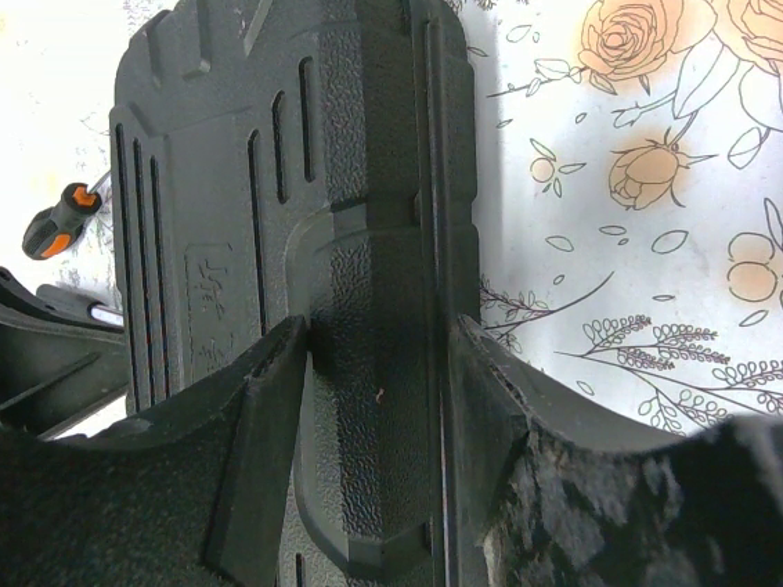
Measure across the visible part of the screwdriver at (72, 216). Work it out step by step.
Actual size ≈ 2.5 cm
Edge pixels: (58, 202), (84, 228)
Apparent size = √((84 − 58)² + (228 − 202)²) = 37 px
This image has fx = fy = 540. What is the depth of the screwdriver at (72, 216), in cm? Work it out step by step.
Distance = focal length × actual size / apparent size = 540 × 2.5 / 37 = 36.5 cm
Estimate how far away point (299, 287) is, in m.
0.146
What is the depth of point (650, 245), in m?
0.149
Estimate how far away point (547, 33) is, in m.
0.164
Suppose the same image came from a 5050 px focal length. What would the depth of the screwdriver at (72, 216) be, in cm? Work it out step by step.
Distance = focal length × actual size / apparent size = 5050 × 2.5 / 37 = 341.2 cm
